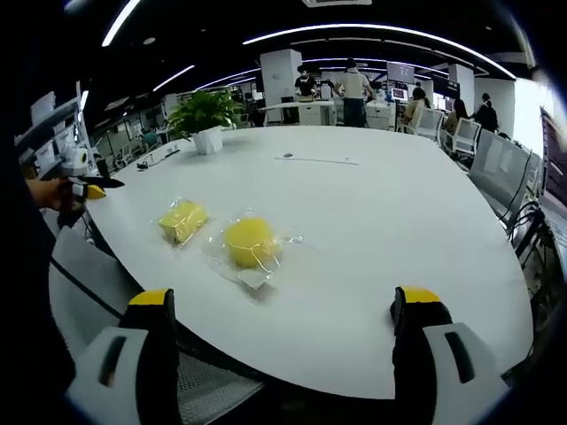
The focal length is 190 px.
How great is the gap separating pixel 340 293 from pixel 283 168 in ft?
1.40

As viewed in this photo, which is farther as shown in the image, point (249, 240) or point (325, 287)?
point (249, 240)

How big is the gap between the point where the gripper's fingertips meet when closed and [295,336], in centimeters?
11.0

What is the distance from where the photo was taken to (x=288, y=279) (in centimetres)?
25.2

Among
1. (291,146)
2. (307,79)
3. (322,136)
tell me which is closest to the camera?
(291,146)

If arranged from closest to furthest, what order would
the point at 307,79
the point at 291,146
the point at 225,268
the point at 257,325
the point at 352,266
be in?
the point at 257,325
the point at 352,266
the point at 225,268
the point at 291,146
the point at 307,79

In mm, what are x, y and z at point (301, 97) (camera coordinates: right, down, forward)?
(361, -2390, 3494)

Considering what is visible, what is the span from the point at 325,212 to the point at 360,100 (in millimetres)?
2581

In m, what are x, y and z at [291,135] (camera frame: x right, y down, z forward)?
(0.032, -0.386, 0.922)

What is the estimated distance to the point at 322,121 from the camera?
298.6 cm

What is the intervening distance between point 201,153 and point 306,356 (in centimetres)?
94.3

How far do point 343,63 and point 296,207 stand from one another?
7.33m

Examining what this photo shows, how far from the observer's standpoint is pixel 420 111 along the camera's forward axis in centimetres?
157.7

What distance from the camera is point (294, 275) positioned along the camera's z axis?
25.6cm

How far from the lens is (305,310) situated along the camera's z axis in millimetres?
210

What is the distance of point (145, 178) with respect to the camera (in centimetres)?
75.4

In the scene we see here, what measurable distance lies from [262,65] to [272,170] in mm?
5864

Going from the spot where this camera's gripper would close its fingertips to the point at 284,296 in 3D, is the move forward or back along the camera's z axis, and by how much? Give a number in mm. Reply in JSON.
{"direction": "forward", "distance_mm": 103}

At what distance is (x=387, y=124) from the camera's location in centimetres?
246.3

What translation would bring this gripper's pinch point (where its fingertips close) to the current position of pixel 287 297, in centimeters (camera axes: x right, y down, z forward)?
(-0.8, 6.3, 10.0)

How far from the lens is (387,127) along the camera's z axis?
248.9cm

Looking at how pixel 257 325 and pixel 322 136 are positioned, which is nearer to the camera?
pixel 257 325

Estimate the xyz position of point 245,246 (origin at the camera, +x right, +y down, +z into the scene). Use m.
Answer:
(-0.056, 0.055, 0.262)

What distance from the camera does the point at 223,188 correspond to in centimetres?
51.2

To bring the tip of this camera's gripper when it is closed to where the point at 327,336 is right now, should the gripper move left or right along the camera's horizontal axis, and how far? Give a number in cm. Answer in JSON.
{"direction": "right", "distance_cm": 3.8}

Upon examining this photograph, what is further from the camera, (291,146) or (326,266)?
(291,146)

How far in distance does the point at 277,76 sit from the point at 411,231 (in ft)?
19.35
